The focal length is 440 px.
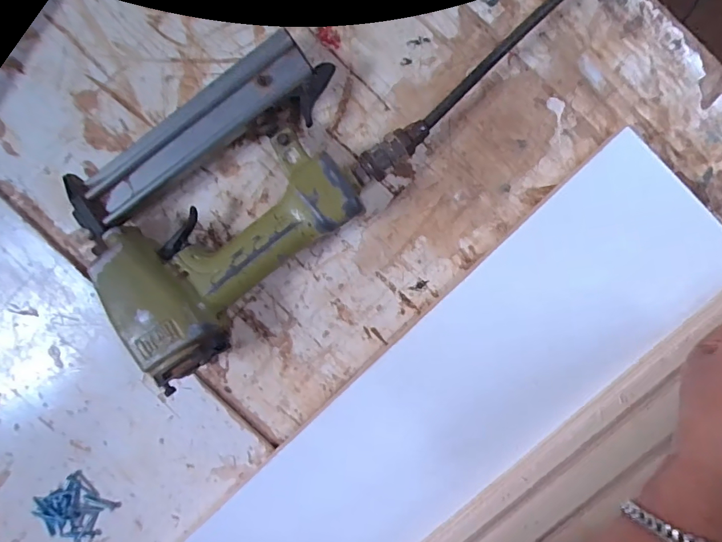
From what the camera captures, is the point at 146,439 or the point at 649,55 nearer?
the point at 649,55

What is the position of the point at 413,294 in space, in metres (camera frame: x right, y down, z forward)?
(0.041, 0.018, 0.345)

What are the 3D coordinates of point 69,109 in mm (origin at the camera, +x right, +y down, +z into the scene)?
(-226, -125, 343)

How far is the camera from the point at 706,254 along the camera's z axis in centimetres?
29.9

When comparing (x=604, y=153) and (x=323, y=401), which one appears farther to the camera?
(x=323, y=401)

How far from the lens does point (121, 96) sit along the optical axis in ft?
1.12

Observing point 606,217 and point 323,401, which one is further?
point 323,401

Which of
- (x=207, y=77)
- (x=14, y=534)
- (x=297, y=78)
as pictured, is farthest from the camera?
(x=14, y=534)

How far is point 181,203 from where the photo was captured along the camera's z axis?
13.79 inches

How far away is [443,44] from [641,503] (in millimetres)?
311

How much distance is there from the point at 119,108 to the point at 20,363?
24.0cm

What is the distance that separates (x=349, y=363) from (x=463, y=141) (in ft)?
0.63

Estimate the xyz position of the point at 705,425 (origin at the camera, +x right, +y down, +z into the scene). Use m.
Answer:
(0.182, 0.081, 0.234)

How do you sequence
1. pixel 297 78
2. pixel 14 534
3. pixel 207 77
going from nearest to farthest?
pixel 297 78, pixel 207 77, pixel 14 534

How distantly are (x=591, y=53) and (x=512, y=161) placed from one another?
88 mm

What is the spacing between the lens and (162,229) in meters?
0.35

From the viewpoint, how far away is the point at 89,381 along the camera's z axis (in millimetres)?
384

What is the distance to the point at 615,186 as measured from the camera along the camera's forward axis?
11.91 inches

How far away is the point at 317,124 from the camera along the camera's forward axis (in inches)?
13.08

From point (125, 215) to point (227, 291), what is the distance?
0.337 feet

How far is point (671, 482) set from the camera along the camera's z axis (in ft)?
0.76

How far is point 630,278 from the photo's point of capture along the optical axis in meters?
0.31

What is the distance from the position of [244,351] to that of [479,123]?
256 millimetres
